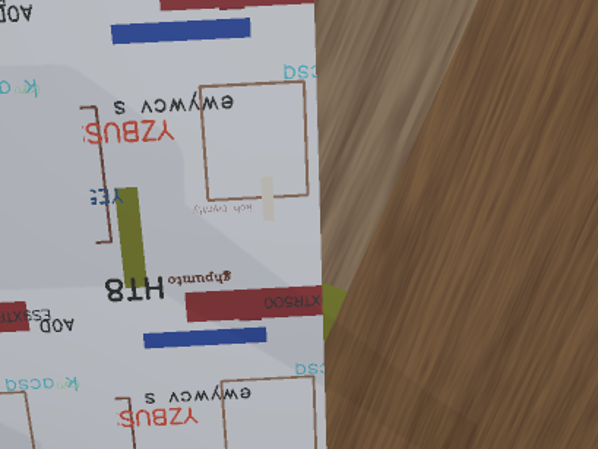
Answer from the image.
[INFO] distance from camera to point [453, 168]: 5.4 inches
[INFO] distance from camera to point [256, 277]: 5.5 inches
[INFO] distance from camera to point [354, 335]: 5.7 inches
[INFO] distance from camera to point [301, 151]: 5.2 inches
